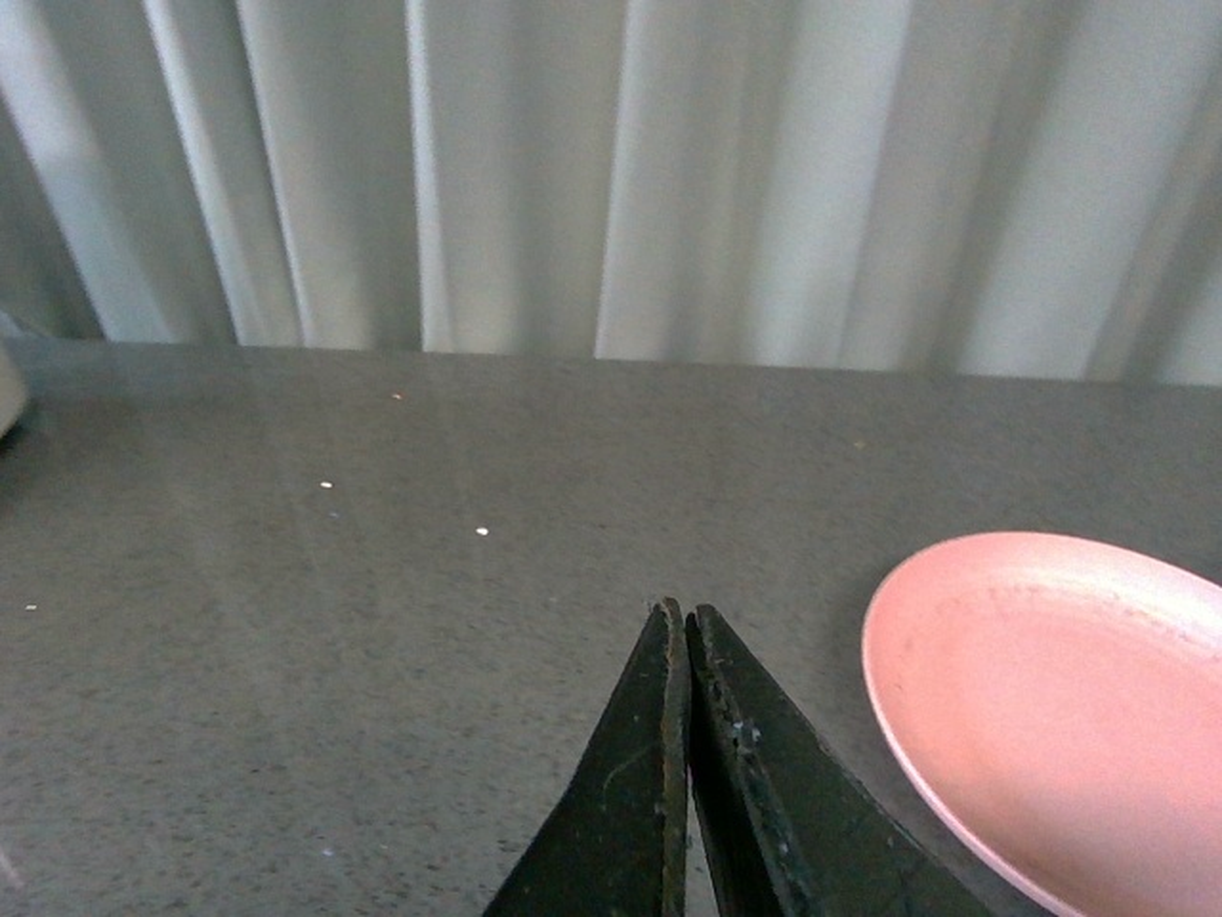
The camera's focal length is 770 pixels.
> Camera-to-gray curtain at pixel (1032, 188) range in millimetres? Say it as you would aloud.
Five hundred seventy-five millimetres.
